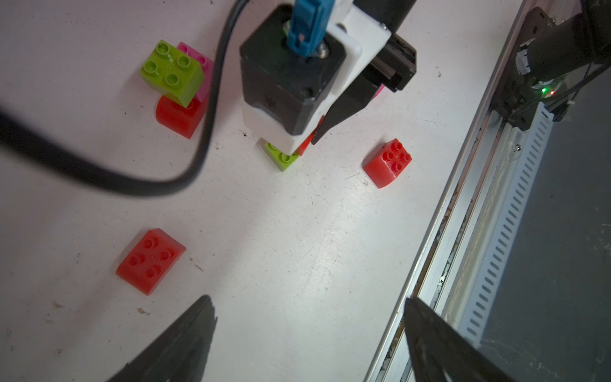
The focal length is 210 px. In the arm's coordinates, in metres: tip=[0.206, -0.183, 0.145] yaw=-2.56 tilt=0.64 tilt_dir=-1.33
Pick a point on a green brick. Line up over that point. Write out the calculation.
Green brick: pixel (172, 73)
Spot straight below the gripper: (275, 256)
Offset right in the picture ≈ -0.085 m
Offset up in the picture ≈ 0.138 m
Picture right, in the arm's axes = (cos(yaw), sin(yaw)) = (cos(-2.56), sin(-2.56)) = (-0.836, -0.549)
Picture up, in the arm's axes = (-sin(yaw), cos(yaw)) = (0.549, -0.836)
Move = offset right × picture right + offset up × picture up = -0.085 × (-0.836, -0.549) + 0.138 × (0.549, -0.836) = (0.147, -0.069) m
New position = tip + move = (0.206, -0.183) + (0.147, -0.069) = (0.353, -0.252) m
Distance to move = √(0.147² + (-0.069)²) = 0.162 m
Lined up to begin with (within 0.02 m)? 0.162 ≥ 0.02, so no
